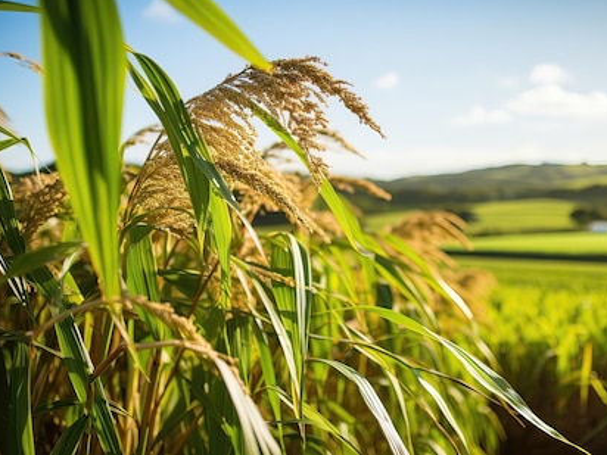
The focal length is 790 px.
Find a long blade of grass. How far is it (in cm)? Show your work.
Pixel: (190, 162)
Edge pixels: (146, 56), (229, 295)
Span in the image = √((229 − 146)² + (295 − 56)²) = 253 px
Real span ≈ 32.0 cm
Distance from the camera = focal length × real span / span in the image = 790 × 32.0 / 253 = 99.9 cm
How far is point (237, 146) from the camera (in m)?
1.116
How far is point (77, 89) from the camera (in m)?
0.718
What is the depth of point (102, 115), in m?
0.721
